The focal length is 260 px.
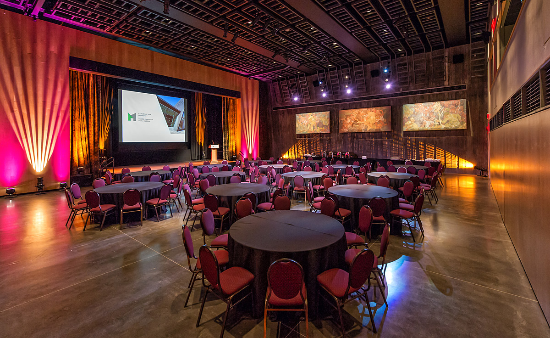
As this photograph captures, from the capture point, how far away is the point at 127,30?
32.7ft

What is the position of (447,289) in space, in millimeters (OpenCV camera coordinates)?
(2100, 1468, 3197)

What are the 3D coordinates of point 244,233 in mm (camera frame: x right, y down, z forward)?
(-348, 742, 3039)

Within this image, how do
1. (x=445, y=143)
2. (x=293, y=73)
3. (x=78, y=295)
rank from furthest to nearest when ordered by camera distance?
(x=293, y=73) > (x=445, y=143) > (x=78, y=295)

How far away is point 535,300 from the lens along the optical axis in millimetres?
2967

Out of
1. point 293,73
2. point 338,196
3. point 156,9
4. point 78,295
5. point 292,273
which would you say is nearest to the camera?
point 292,273

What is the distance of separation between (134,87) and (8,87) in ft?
15.9

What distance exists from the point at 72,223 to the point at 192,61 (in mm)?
10881

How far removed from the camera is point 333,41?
1160 centimetres

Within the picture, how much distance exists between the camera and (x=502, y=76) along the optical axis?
22.0 feet

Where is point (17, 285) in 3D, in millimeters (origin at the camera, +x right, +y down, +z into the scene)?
(-3294, 1490, 3348)

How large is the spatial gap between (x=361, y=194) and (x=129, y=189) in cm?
494

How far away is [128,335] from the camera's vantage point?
246cm

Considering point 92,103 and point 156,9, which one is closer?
point 156,9

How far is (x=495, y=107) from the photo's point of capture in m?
8.31

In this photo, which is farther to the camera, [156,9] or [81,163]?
[81,163]

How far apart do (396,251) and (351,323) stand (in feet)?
7.16

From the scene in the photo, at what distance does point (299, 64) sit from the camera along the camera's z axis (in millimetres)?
15125

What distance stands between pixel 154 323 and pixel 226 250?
3.46 ft

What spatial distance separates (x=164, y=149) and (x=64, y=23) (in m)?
6.76

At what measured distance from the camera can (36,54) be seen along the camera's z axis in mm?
9156

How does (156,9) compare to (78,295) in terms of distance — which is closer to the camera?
(78,295)

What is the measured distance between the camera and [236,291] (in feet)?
7.93
